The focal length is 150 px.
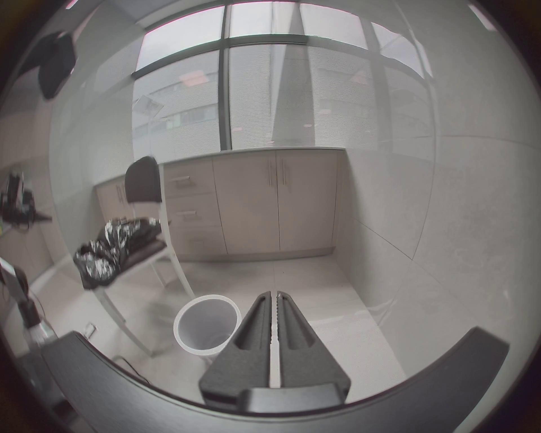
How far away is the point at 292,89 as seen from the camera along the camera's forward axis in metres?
1.063

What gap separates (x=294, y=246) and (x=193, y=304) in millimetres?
727

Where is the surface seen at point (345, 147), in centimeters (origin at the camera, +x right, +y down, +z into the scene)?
(44.5, -41.6, 75.8)

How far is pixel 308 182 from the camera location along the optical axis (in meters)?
0.852

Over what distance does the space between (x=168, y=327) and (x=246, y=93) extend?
70.11 inches

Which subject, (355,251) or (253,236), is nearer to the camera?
(355,251)

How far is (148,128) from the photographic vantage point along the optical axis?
3.643ft

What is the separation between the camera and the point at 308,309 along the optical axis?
0.671m

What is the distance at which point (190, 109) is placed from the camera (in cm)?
106.0

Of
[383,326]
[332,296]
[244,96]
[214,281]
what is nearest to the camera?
[383,326]

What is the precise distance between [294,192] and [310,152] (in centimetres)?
25.9

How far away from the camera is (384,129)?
42.8 centimetres

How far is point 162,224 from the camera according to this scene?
1.752 ft

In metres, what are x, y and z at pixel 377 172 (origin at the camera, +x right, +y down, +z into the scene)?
(0.460, -0.190, 0.524)

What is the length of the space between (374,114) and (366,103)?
9.0cm

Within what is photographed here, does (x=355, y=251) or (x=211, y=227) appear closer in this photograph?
(x=355, y=251)

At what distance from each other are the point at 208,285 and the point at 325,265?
0.825 m

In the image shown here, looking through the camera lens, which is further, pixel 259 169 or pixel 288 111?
pixel 288 111

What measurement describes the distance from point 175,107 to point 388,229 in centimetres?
186.6

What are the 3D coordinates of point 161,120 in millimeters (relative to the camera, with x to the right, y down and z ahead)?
(-1100, -978, 1085)

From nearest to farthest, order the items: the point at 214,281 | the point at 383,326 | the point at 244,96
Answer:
the point at 383,326, the point at 214,281, the point at 244,96

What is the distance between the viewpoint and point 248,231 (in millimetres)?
960

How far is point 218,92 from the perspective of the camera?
991mm
